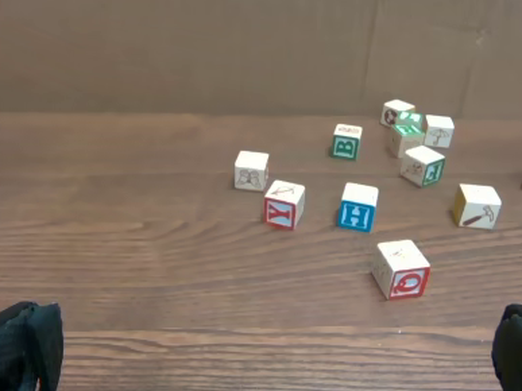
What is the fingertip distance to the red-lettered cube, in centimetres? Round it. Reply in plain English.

Estimated at 24 centimeters.

